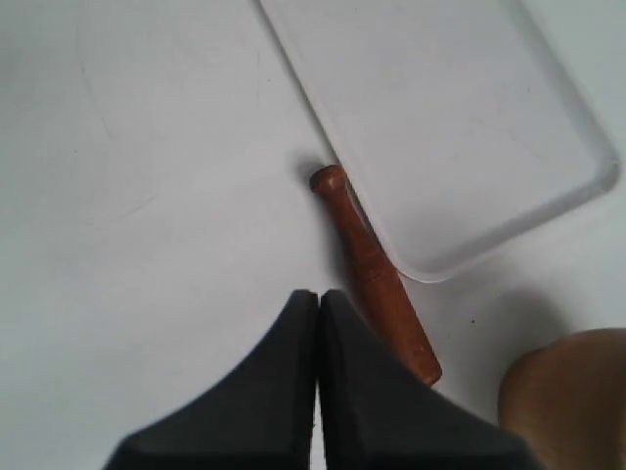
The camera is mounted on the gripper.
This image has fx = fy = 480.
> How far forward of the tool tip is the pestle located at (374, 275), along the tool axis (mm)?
approximately 164 mm
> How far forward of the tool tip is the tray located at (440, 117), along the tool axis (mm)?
approximately 261 mm
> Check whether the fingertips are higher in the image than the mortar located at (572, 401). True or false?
true
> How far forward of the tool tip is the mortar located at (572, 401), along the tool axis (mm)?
approximately 87 mm
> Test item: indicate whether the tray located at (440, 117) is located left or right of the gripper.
right
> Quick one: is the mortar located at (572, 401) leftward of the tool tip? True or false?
false
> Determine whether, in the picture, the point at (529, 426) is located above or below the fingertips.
below
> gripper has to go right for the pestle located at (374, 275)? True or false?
true
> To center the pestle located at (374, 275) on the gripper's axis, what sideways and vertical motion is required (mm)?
right 38 mm, down 66 mm
